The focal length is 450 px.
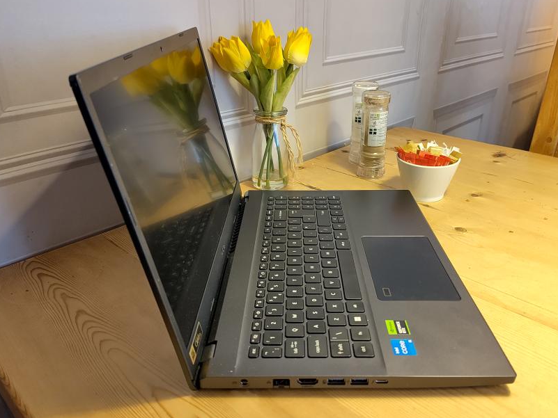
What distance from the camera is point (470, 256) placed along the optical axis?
0.67m

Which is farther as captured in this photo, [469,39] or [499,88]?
[499,88]

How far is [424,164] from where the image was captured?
875mm

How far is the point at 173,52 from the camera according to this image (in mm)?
583

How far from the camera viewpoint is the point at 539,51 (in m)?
2.08

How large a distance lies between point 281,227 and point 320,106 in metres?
0.50

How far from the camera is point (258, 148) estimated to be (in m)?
0.90

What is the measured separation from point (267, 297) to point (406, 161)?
1.58 ft

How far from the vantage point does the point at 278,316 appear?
0.51m

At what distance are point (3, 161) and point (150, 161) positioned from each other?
0.31 meters

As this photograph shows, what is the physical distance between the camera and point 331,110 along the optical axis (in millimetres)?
1154

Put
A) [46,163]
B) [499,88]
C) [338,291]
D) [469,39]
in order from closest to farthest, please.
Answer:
1. [338,291]
2. [46,163]
3. [469,39]
4. [499,88]

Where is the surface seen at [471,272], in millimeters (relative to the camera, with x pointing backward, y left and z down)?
(-632, -277, 91)

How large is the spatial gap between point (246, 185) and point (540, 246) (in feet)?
1.84

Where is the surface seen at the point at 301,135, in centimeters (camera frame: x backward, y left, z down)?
(-110, -6, -18)

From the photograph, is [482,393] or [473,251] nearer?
[482,393]

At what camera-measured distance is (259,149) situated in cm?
90

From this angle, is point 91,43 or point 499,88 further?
point 499,88

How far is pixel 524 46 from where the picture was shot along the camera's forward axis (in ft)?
6.39

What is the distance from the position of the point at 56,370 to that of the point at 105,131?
0.94ft

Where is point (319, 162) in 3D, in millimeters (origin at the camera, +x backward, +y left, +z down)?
(-1080, -99, -114)

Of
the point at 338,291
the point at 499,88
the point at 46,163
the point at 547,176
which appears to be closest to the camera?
the point at 338,291

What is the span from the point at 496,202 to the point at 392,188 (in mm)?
200
